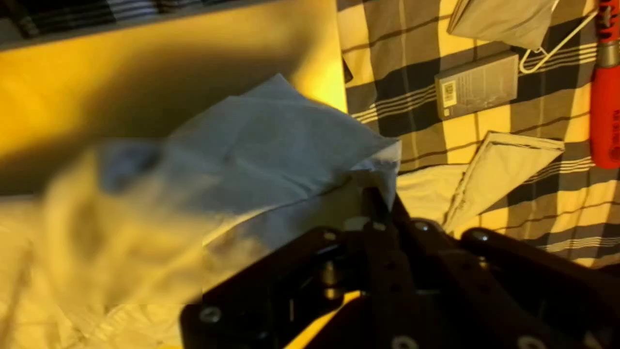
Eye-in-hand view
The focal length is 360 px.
| length of the grey box | 18 cm |
| farther item, the yellow worktop vs the plaid bedspread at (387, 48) | the plaid bedspread |
| Distance (the yellow worktop at (44, 78), the grey box at (477, 87)) | 78 cm |
